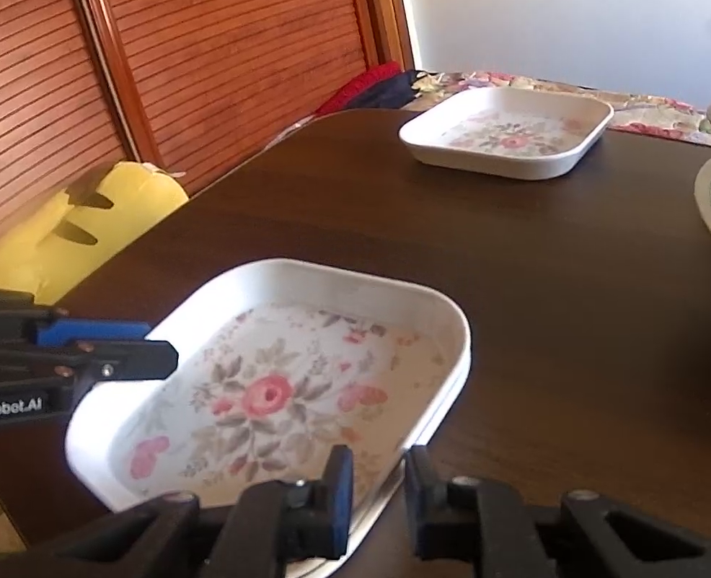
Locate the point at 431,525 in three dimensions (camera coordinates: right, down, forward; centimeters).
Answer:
(1.3, 4.2, 8.9)

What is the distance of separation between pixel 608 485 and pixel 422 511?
97mm

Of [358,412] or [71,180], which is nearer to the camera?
[358,412]

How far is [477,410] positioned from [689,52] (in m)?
1.912

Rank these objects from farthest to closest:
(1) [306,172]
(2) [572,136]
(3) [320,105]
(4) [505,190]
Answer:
(3) [320,105], (1) [306,172], (2) [572,136], (4) [505,190]

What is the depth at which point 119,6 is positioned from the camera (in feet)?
2.388

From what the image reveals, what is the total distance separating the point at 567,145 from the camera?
0.359 metres

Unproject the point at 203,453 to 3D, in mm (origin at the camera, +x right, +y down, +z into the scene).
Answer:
(-51, 53, 166)

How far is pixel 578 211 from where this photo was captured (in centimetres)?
29.0

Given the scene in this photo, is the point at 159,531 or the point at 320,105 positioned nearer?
the point at 159,531

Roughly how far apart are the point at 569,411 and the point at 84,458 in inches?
6.99

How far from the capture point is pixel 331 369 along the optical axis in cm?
18.2

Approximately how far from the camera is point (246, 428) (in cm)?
17.1

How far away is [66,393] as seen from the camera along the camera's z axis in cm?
15.2

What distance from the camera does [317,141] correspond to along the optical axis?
18.44 inches

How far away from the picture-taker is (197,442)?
0.557 ft

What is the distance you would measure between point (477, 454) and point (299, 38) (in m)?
1.080

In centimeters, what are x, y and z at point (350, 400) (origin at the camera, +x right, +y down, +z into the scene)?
(-0.2, 3.6, 16.9)

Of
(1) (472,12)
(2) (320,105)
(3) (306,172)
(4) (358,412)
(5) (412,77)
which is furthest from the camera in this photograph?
(1) (472,12)

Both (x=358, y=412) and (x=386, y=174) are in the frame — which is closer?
(x=358, y=412)

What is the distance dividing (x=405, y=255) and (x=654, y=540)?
23.1 centimetres

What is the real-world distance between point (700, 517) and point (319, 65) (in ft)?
3.822

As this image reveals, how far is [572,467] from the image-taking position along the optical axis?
16.4 cm
